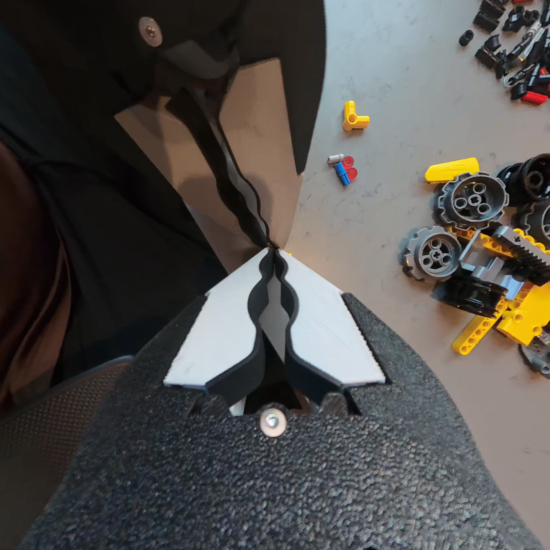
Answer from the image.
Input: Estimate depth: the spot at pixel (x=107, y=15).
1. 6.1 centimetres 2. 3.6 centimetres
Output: 1
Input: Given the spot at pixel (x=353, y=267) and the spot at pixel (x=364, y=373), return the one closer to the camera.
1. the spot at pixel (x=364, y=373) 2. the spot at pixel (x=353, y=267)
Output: 1
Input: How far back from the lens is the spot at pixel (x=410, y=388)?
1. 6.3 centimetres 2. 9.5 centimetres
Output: 1
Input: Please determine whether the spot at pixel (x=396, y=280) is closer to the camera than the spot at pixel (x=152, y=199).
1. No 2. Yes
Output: 2
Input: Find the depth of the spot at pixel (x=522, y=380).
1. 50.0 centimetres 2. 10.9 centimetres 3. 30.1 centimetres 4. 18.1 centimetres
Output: 4
